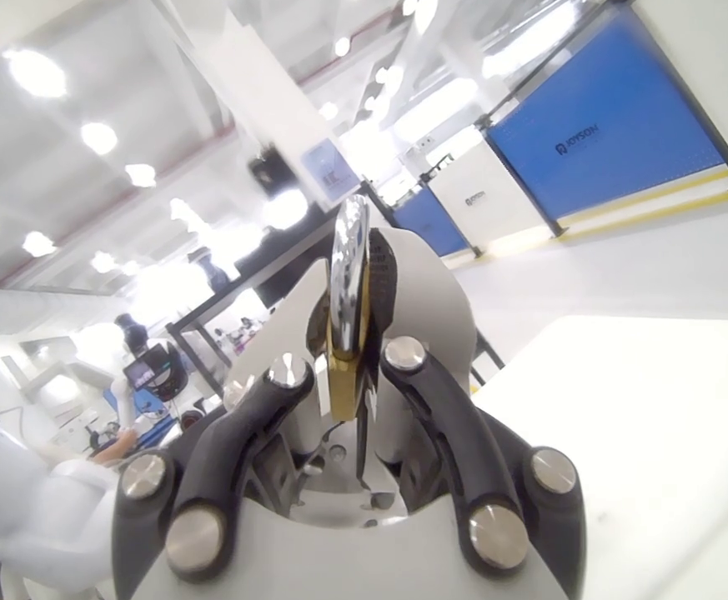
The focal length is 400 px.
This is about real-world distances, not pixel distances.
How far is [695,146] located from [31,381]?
7.028 metres

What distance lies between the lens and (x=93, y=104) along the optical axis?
10.998 feet

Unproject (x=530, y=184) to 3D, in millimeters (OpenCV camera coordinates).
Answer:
(1243, -861, 2915)

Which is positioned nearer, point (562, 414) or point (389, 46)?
point (562, 414)

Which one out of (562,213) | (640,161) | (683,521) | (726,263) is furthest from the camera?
(562,213)

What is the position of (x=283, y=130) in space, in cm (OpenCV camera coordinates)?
(-63.5, -132.5, 302.2)

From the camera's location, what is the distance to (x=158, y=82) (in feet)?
11.765

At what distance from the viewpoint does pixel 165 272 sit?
20.631 feet

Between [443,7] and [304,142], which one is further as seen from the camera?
[443,7]

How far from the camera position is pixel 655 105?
1936 mm

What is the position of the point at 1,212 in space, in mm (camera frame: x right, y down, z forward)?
(-3631, -865, 3768)

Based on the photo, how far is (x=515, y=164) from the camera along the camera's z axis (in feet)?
9.504

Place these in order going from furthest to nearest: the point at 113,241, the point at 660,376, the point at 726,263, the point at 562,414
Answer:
1. the point at 113,241
2. the point at 726,263
3. the point at 562,414
4. the point at 660,376

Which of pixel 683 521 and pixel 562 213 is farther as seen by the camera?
pixel 562 213

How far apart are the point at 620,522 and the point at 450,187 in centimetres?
336.9

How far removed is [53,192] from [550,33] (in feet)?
21.042

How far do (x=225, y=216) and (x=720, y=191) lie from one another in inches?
225.52

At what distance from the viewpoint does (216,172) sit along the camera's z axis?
5410 millimetres

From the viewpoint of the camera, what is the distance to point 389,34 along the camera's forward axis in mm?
5160

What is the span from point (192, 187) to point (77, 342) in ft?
9.764

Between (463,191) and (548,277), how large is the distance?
110.6cm

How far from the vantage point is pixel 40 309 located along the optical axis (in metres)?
5.302

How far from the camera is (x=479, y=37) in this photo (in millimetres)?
5694
